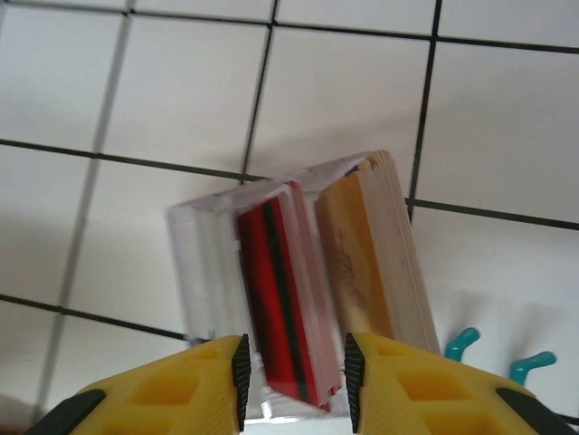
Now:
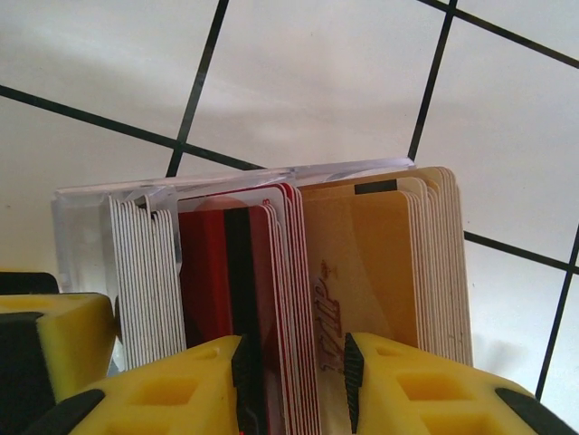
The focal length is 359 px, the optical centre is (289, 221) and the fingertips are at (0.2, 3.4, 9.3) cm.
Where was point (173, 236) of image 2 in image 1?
[231, 229]
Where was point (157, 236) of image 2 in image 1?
[222, 231]
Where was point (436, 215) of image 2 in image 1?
[379, 185]
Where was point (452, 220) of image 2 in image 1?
[393, 188]
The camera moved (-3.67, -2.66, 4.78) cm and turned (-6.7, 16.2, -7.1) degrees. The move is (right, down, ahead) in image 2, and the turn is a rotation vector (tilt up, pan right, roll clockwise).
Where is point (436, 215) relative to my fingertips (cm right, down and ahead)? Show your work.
Match in image 1: (379, 185)
Lens distortion: small
With the camera's turn undone = (379, 185) rotated by (6.7, -16.2, 7.1) degrees = (283, 149)
Disparity in x = 283 - 436 = -153 px
Pixels from centre = 283 - 289 = -6 px
Depth = (focal length * move right - pixels from centre * move ahead) / disparity = (359 * (-3.67) - (-6) * 4.78) / (-153) = (-1317.53 - (-28.68)) / (-153) = -1288.85 / (-153) = 8.4 cm
Right of the camera = (x - centre x) * depth / focal length = (436 - 289) * 8.4 / 359 = 3.4 cm
Down from the camera = (y - centre y) * depth / focal length = (215 - 221) * 8.4 / 359 = -0.1 cm
From the fingertips = (right, down, depth) - fingertips = (3.4, -0.1, 8.4) - (0.2, 3.4, 9.3) = (3.2, -3.5, -0.9) cm
Would closing now pinch that exact spot? no
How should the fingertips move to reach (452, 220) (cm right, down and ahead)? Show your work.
Match in image 1: (393, 188)
Lens distortion: small
With the camera's turn undone = (393, 188) rotated by (6.7, -16.2, 7.1) degrees = (295, 154)
Disparity in x = 295 - 452 = -157 px
Pixels from centre = 295 - 289 = 6 px
Depth = (focal length * move right - pixels from centre * move ahead) / disparity = (359 * (-3.67) - 6 * 4.78) / (-157) = (-1317.53 - 28.68) / (-157) = -1346.21 / (-157) = 8.6 cm
Right of the camera = (x - centre x) * depth / focal length = (452 - 289) * 8.6 / 359 = 3.9 cm
Down from the camera = (y - centre y) * depth / focal length = (220 - 221) * 8.6 / 359 = 0.0 cm
From the fingertips = (right, down, depth) - fingertips = (3.9, 0.0, 8.6) - (0.2, 3.4, 9.3) = (3.7, -3.4, -0.7) cm
Would closing now pinch that exact spot? no
